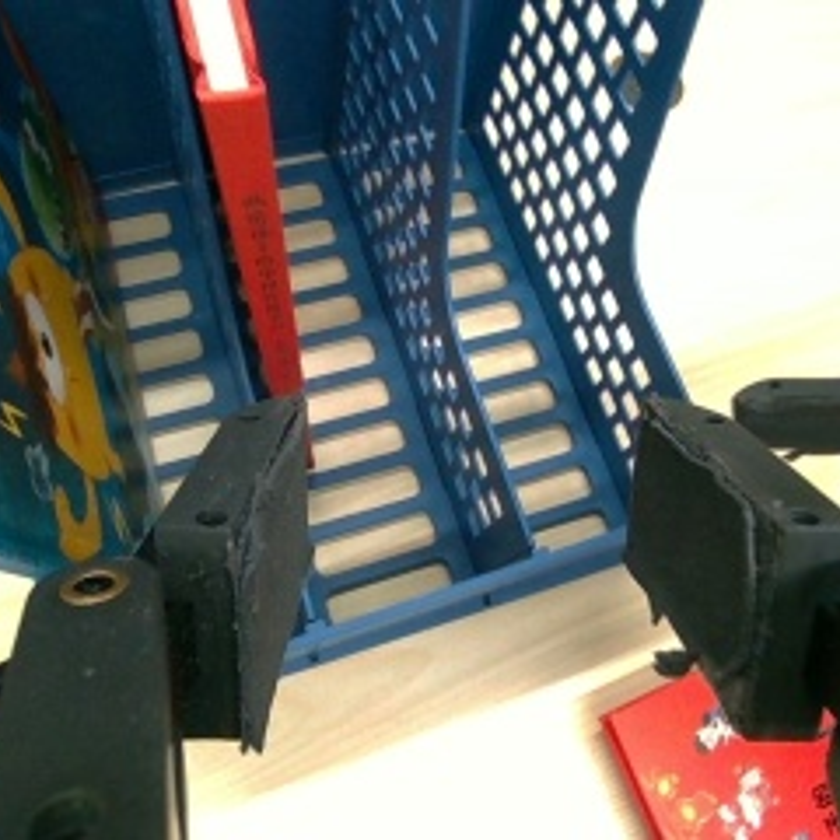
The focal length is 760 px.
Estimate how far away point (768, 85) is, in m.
0.48
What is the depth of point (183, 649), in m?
0.08
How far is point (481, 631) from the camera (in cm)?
34.8
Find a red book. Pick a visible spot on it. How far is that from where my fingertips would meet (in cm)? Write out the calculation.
Where the fingertips would meet: pixel (477, 464), depth ≈ 11.2 cm
Red book: pixel (253, 222), depth ≈ 16.0 cm
Ahead = object depth - fingertip depth = 16.0 - 11.2 = 4.8 cm
Right of the fingertips ≈ -4.3 cm
Down from the fingertips ≈ -4.8 cm
Distance = √(ahead² + right² + down²) = √(4.8² + (-4.3)² + (-4.8)²) = 8.0 cm
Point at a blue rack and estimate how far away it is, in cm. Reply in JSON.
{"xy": [449, 173], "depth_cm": 25.8}
